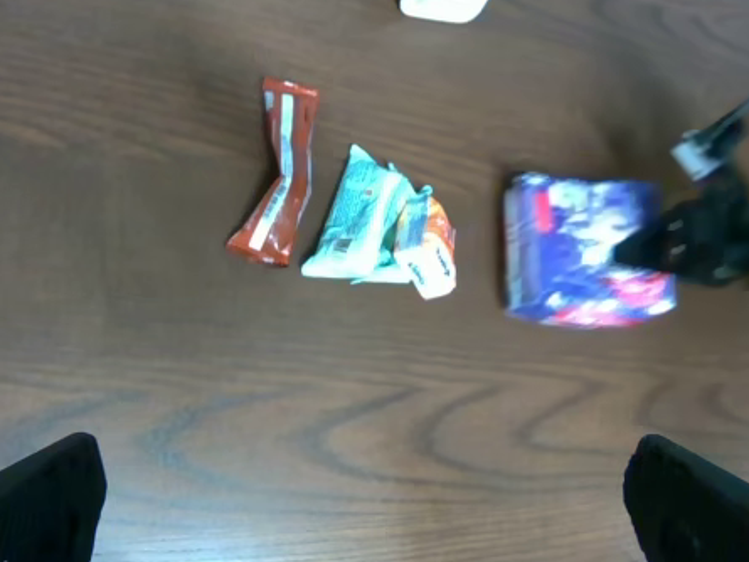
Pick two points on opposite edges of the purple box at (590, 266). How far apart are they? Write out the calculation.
Real size ≈ 13.0 cm
Edges: (590, 182), (590, 327)
Apparent size = 327 - 182 = 145 px
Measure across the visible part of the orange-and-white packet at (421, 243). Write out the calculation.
Real size ≈ 4.7 cm
Edges: (396, 243), (453, 243)
Apparent size = 453 - 396 = 57 px
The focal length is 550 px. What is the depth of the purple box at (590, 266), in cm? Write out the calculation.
Distance from the camera = focal length * real size / apparent size = 550 * 13.0 / 145 = 49.3 cm
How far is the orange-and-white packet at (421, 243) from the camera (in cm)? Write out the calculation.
Distance from the camera = focal length * real size / apparent size = 550 * 4.7 / 57 = 45.4 cm
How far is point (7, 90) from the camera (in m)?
0.405
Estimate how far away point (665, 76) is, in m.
0.657
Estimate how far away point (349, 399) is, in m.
0.439
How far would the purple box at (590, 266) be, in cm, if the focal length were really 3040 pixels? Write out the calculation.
Distance from the camera = focal length * real size / apparent size = 3040 * 13.0 / 145 = 272.6 cm
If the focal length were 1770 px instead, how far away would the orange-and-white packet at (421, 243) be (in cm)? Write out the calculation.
Distance from the camera = focal length * real size / apparent size = 1770 * 4.7 / 57 = 145.9 cm
